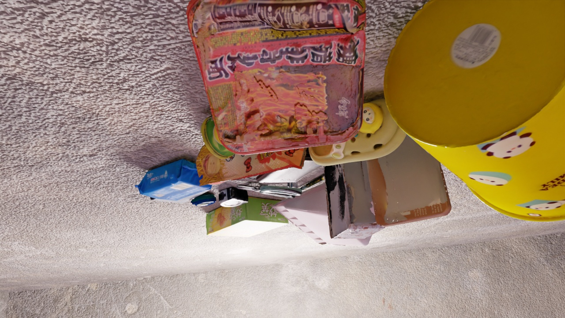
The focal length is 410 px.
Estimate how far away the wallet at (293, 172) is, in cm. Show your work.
Edges: (257, 181), (308, 154)
Real size across the line of sight ≈ 11.1 cm
Size in the image = √((308 − 257)² + (181 − 154)²) = 58 px
Distance from the camera = focal length × real size ÷ size in the image = 410 × 11.1 ÷ 58 = 78.5 cm
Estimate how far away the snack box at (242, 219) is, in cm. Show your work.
Edges: (206, 226), (278, 201)
Real size across the line of sight ≈ 22.6 cm
Size in the image = √((278 − 206)² + (226 − 201)²) = 76 px
Distance from the camera = focal length × real size ÷ size in the image = 410 × 22.6 ÷ 76 = 121.9 cm
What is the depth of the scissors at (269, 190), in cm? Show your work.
Edges: (236, 186), (301, 194)
Real size across the line of sight ≈ 16.2 cm
Size in the image = √((301 − 236)² + (194 − 186)²) = 65 px
Distance from the camera = focal length × real size ÷ size in the image = 410 × 16.2 ÷ 65 = 102.2 cm
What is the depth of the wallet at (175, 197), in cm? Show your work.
Edges: (151, 199), (209, 190)
Real size across the line of sight ≈ 14.3 cm
Size in the image = √((209 − 151)² + (199 − 190)²) = 59 px
Distance from the camera = focal length × real size ÷ size in the image = 410 × 14.3 ÷ 59 = 99.4 cm
